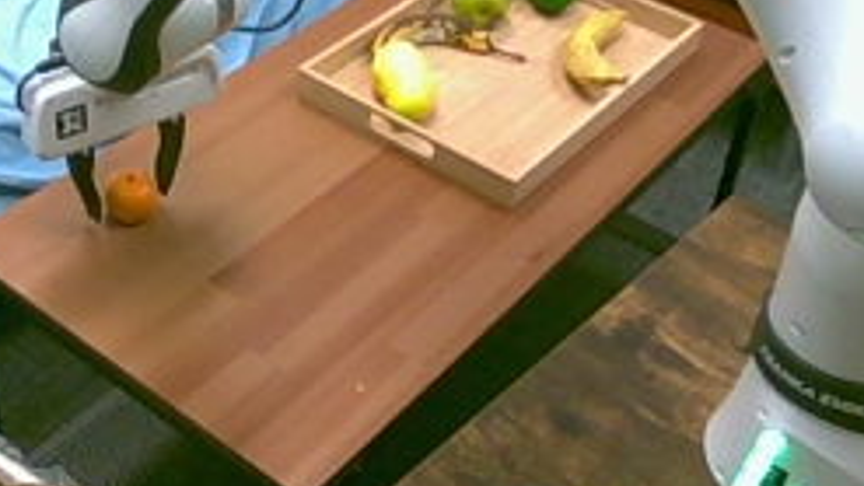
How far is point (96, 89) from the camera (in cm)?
127.1
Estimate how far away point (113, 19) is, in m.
1.086
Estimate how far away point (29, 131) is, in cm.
126.7
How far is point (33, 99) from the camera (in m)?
1.252
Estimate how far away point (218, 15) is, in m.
1.154
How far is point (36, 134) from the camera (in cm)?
125.9
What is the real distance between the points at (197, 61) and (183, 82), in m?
0.024
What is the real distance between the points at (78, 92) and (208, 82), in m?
0.140
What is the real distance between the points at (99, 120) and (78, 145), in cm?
3.0
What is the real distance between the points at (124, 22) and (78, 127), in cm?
22.3
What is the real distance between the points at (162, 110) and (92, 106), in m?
0.076
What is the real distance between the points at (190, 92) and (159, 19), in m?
0.271
